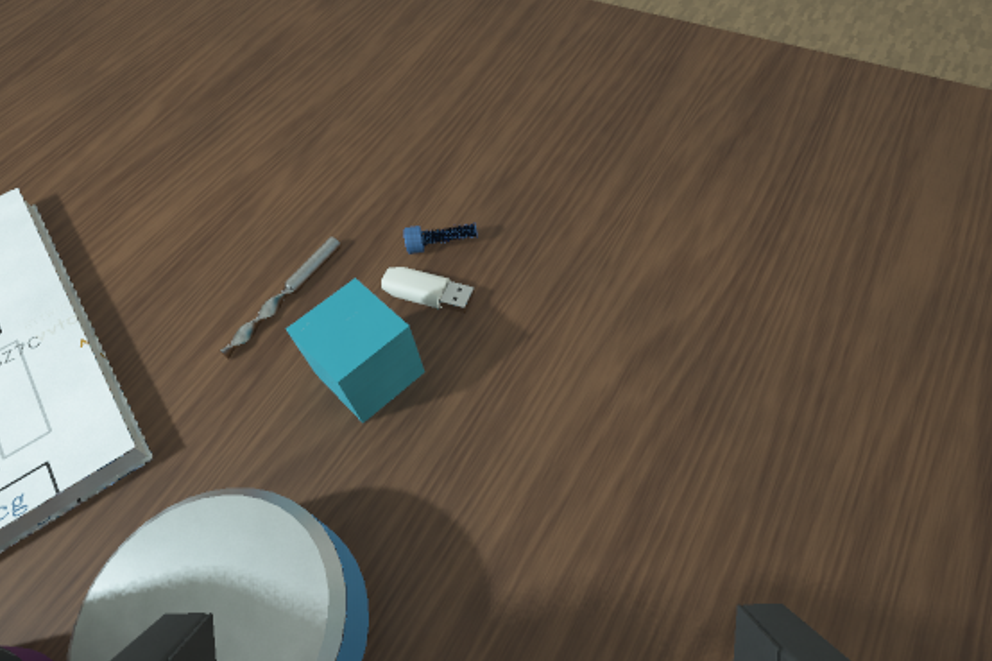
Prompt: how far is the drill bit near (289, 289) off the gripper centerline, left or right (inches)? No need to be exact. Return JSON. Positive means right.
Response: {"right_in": -3}

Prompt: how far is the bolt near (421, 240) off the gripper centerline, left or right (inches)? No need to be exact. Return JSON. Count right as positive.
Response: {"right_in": -1}

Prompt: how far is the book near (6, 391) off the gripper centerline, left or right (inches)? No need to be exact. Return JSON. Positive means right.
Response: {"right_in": -8}

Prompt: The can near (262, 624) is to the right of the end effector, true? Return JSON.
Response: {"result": false}

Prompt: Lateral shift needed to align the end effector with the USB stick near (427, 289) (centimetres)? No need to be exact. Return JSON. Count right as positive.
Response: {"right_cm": -2}

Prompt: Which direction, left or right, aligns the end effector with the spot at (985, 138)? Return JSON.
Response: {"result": "right"}

